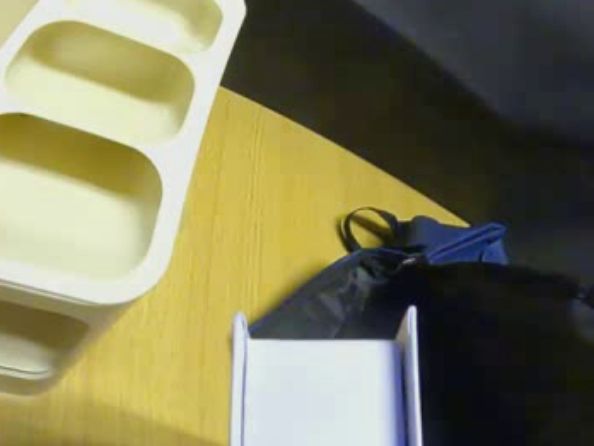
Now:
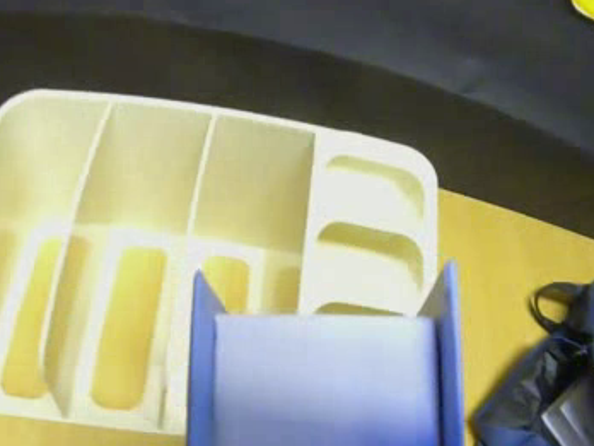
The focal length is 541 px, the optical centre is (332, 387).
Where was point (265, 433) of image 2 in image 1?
moved
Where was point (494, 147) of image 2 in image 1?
[329, 45]
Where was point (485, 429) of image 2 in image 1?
hidden
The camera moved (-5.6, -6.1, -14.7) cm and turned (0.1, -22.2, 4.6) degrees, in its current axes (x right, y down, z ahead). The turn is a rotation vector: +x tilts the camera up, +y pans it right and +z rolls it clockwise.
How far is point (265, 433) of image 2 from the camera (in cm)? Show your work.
Match in image 1: it moved, so can't triangulate
Estimated depth ≈ 9.0 cm
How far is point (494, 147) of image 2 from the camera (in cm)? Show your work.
Match in image 1: (329, 45)
Lens distortion: too large to triangulate
Estimated depth ≈ 54.0 cm
